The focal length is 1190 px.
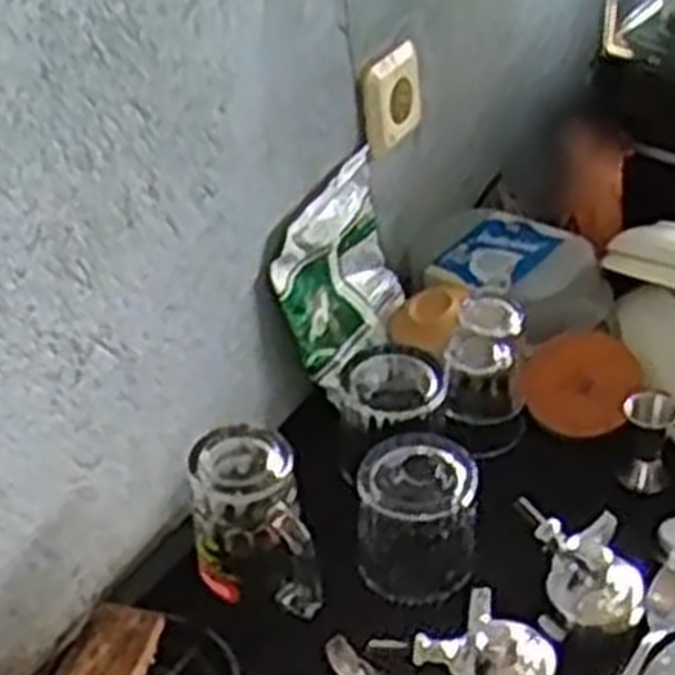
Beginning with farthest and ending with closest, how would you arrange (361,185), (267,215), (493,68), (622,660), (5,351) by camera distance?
(493,68) > (361,185) > (267,215) > (622,660) > (5,351)

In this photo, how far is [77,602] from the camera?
853 millimetres

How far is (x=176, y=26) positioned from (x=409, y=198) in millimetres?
366

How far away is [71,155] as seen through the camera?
71.5 centimetres

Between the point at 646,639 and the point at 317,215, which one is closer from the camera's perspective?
the point at 646,639

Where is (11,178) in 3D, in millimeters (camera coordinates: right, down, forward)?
(-176, -87, 681)

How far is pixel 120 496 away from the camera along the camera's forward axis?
2.823 feet

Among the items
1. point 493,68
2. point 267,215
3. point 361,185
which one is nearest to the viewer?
point 267,215

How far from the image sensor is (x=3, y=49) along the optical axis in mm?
648

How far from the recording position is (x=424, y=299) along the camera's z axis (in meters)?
1.023

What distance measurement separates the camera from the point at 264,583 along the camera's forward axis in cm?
84.4

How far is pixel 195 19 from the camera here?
767 mm

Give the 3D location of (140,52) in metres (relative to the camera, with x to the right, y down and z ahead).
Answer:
(-0.116, -0.170, 0.738)

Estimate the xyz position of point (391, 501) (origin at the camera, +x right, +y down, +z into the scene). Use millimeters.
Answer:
(37, 112, 811)

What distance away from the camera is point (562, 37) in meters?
1.274

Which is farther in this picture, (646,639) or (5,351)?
(646,639)

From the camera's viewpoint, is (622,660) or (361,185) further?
(361,185)

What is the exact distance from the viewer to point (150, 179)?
0.783 meters

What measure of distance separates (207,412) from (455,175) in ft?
1.270

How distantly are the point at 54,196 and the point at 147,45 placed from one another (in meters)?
0.111

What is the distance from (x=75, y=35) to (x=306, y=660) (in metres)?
0.425

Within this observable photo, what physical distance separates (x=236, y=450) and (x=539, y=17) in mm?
646

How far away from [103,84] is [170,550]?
1.245 feet
